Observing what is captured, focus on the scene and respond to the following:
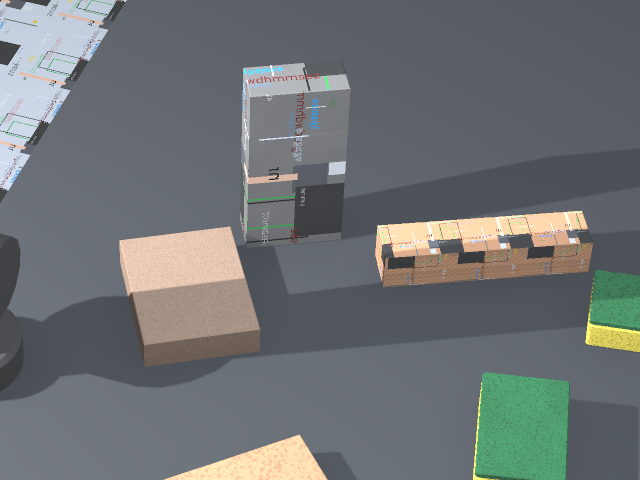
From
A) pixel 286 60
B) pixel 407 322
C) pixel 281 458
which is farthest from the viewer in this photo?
pixel 286 60

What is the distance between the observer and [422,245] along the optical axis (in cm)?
194.6

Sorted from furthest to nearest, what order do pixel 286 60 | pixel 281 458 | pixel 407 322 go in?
1. pixel 286 60
2. pixel 407 322
3. pixel 281 458

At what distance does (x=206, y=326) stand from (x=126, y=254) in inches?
4.36

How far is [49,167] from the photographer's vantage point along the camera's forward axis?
2.056m

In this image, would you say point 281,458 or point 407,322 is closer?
point 281,458

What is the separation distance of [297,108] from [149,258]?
0.612 feet

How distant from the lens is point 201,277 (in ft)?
6.297

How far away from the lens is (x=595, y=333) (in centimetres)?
190.6

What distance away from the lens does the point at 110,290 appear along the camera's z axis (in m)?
1.943

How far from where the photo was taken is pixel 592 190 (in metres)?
2.063

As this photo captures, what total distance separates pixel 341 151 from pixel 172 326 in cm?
21.2

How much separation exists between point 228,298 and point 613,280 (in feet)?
1.090

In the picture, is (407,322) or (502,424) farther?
(407,322)

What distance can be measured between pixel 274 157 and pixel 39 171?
25.5cm

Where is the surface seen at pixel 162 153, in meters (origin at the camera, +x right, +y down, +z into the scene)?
(-0.146, -0.080, 2.076)

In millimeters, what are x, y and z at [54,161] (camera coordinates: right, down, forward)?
(-244, -72, 2062)

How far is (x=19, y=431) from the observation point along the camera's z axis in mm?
1822

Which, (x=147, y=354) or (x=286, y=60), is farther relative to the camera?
(x=286, y=60)

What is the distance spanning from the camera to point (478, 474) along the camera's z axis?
176.1 cm

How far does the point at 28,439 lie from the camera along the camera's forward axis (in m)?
1.816

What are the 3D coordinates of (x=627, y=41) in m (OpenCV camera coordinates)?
(0.305, -0.197, 2.226)

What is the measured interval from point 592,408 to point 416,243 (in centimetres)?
21.5
